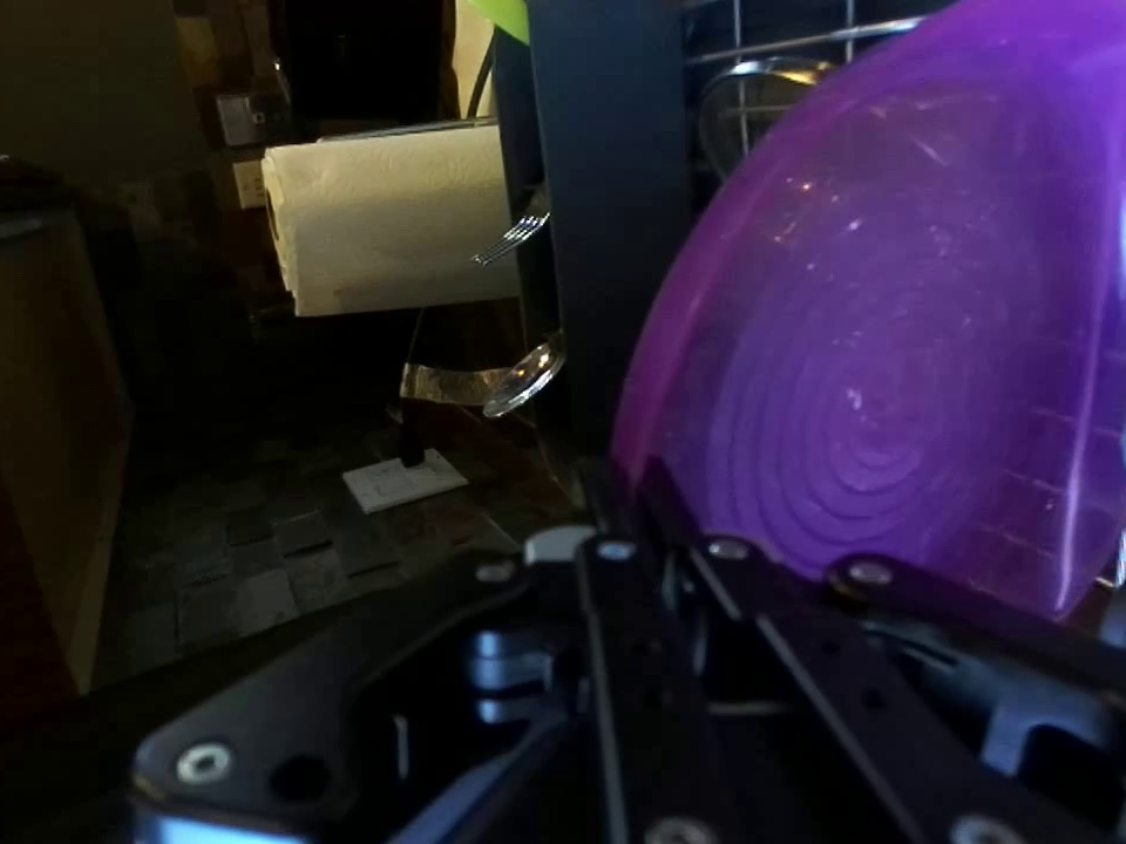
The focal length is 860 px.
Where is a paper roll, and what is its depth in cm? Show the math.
Location: (385, 203)
Opposite edges: (380, 136), (399, 307)
Apparent size = √((399 − 380)² + (307 − 136)²) = 172 px
Actual size ≈ 13.4 cm
Depth = focal length × actual size / apparent size = 860 × 13.4 / 172 = 67.0 cm
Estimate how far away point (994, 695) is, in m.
0.103
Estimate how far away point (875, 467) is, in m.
0.198
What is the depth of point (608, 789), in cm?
7.3
